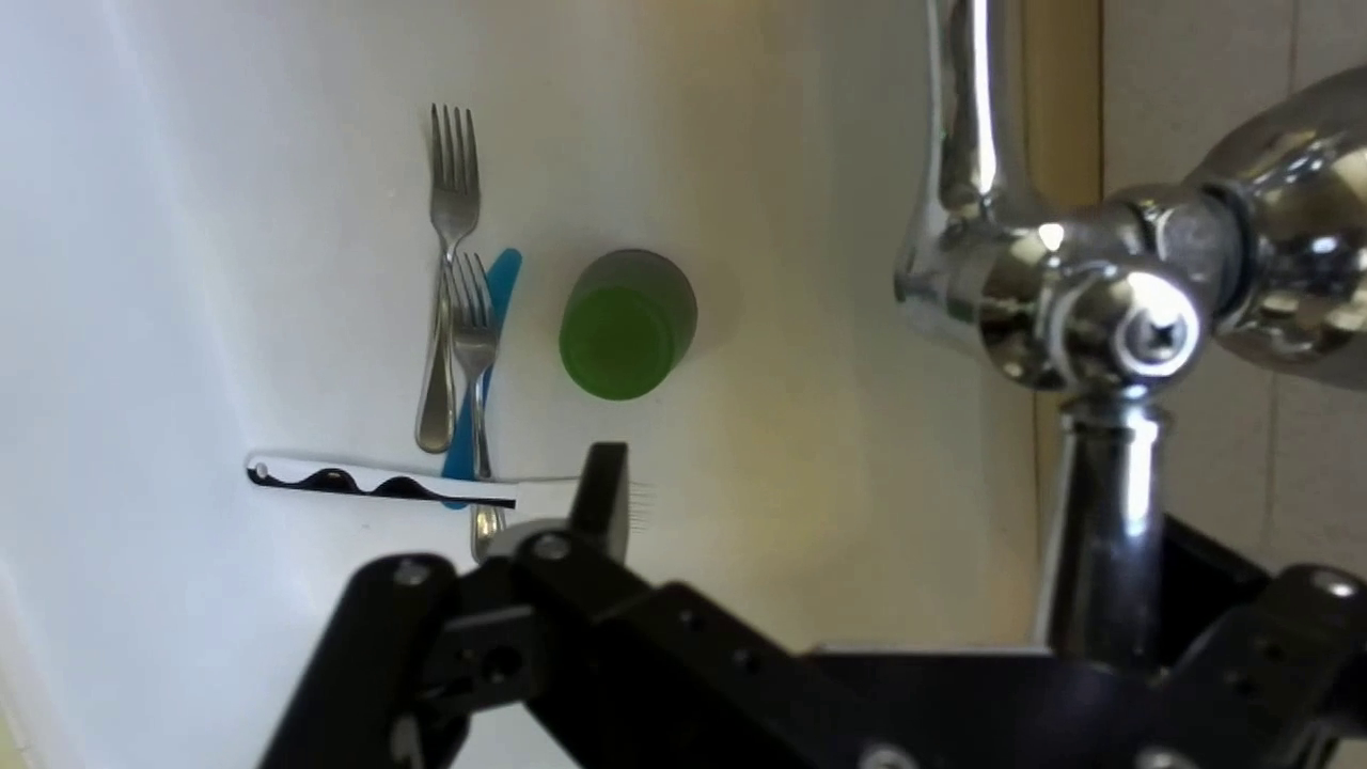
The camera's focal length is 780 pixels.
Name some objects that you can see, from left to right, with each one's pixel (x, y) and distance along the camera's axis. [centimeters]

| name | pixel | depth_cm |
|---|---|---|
| silver fork | [454, 206] | 46.6 |
| silver fork | [474, 324] | 48.2 |
| blue knife | [503, 273] | 47.6 |
| green cup | [629, 318] | 38.3 |
| chrome faucet | [1261, 251] | 16.9 |

